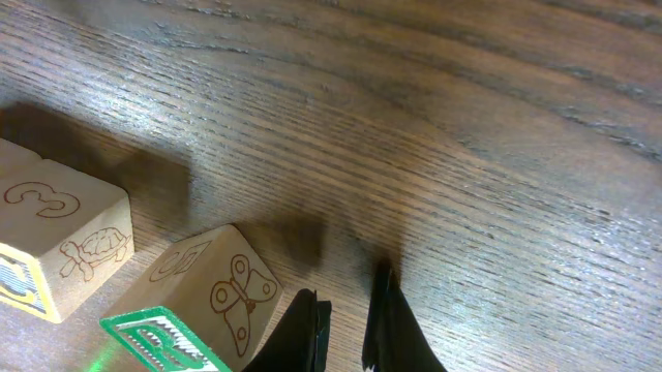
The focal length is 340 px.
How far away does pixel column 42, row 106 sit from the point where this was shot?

Roughly 93 millimetres from the viewpoint.

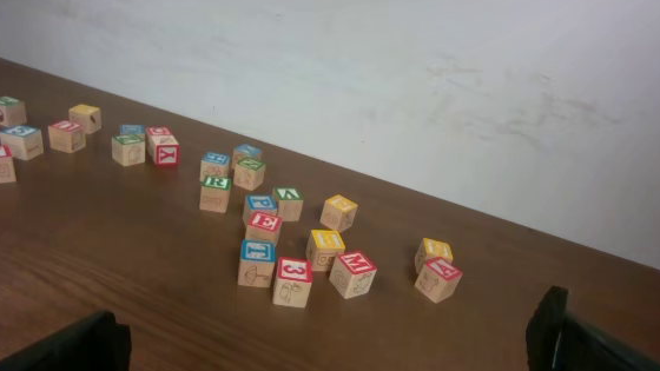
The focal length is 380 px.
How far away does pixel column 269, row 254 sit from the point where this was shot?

Roughly 344 millimetres from the viewpoint.

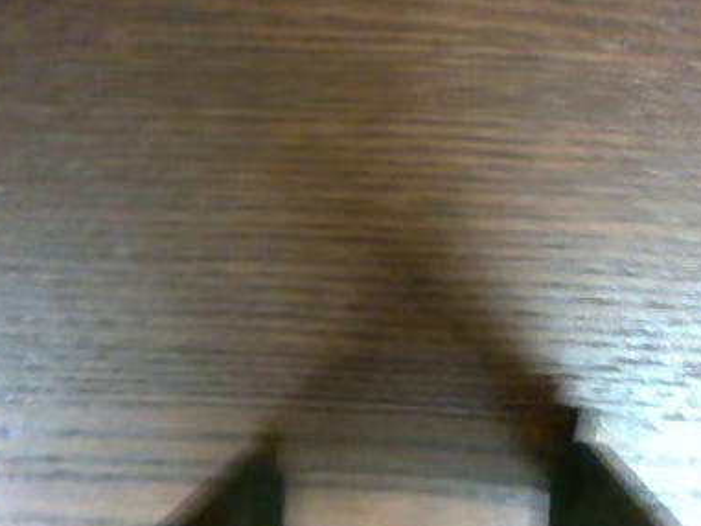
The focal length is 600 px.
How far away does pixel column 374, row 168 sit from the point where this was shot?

Roughly 82 millimetres from the viewpoint.

